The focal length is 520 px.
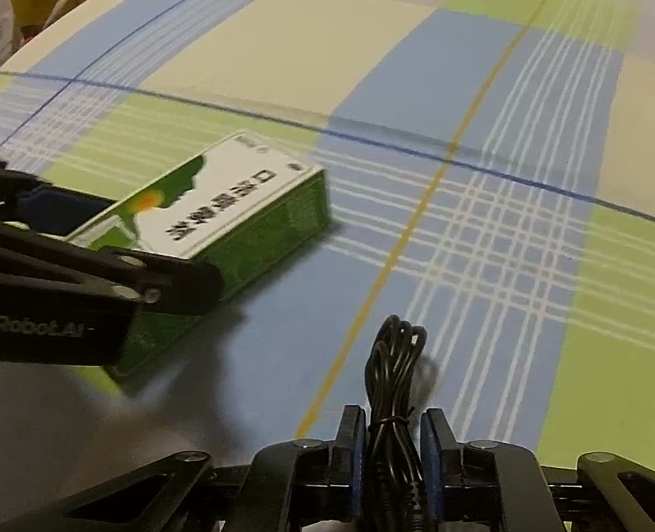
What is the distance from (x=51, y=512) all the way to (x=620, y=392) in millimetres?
176

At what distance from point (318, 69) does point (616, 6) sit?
272mm

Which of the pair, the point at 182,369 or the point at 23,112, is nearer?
the point at 182,369

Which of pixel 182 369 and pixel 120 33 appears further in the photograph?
pixel 120 33

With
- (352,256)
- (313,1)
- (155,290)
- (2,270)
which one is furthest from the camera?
(313,1)

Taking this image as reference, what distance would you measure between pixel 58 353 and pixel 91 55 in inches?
13.72

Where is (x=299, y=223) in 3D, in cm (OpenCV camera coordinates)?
(-1.1, -1.7, 21.4)

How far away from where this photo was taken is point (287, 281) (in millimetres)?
212

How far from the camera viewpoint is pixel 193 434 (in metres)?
0.174

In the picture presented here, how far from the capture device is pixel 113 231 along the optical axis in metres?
0.190

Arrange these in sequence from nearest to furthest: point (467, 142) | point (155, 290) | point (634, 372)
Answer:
1. point (155, 290)
2. point (634, 372)
3. point (467, 142)

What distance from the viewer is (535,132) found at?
0.260 metres

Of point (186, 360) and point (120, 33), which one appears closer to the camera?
point (186, 360)

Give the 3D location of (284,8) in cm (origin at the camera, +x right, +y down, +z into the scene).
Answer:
(-3.7, -20.0, 38.2)

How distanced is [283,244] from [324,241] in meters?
0.019

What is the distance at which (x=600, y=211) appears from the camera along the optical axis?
0.222m

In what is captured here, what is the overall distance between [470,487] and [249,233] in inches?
5.20

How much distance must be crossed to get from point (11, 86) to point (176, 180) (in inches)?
11.02

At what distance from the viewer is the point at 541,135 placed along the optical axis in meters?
0.259

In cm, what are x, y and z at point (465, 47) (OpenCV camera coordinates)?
(8.7, -14.5, 32.2)

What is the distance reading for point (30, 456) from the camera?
6.72 inches

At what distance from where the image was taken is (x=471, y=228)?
22.2 centimetres

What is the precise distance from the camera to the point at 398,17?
0.355 meters
